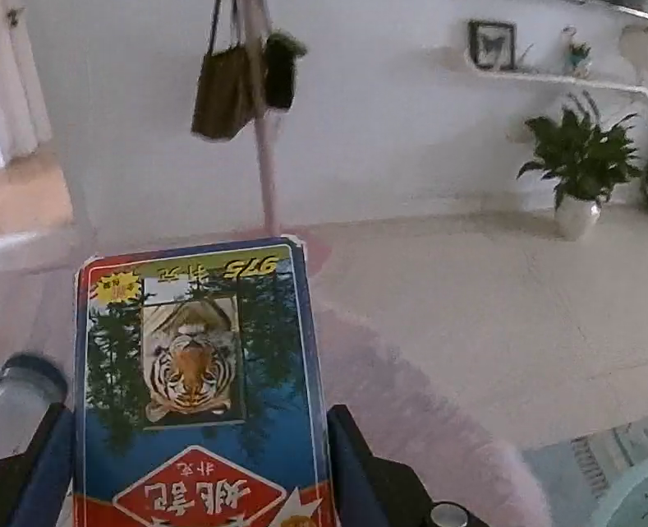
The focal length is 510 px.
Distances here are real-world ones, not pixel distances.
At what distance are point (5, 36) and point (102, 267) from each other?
327.5cm

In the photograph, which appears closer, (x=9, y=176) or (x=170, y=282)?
(x=170, y=282)

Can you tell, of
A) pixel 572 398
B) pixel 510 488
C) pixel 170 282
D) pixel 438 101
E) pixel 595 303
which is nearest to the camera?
pixel 170 282

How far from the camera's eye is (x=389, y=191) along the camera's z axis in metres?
1.875

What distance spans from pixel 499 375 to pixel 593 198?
89.1 cm

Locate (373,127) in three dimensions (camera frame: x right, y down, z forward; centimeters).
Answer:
(18.6, -47.2, 173.8)

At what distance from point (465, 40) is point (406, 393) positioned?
166.4 centimetres

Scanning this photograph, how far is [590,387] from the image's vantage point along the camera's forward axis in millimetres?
1227

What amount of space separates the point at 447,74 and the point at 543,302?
0.823m

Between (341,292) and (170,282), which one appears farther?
(341,292)

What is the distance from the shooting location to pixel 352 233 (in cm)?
185.3

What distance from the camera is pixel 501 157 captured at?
187.7cm

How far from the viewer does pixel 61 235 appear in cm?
191.4

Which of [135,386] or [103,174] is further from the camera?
[103,174]

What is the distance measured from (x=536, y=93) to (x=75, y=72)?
1660 mm

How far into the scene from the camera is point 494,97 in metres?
1.744

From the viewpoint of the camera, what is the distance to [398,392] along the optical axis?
10.36 inches

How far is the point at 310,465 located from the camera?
4.02 inches

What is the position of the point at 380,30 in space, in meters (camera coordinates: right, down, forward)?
(0.221, -0.767, 1.558)

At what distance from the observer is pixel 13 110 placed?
8.760ft

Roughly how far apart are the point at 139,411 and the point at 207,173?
5.508ft

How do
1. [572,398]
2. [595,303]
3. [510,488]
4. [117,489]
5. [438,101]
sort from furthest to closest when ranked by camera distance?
1. [438,101]
2. [595,303]
3. [572,398]
4. [510,488]
5. [117,489]

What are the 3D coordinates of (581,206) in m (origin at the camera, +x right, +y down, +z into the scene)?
(1.007, -0.223, 1.762)
